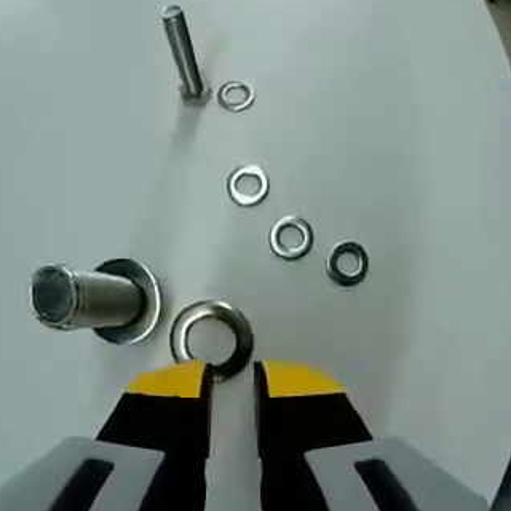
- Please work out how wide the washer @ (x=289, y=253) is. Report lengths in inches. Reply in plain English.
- To grasp the washer @ (x=289, y=253), the gripper must open about 0.8 in.
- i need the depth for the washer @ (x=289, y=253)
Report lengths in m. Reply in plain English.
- The distance between the lens and the washer @ (x=289, y=253) is 0.147 m.
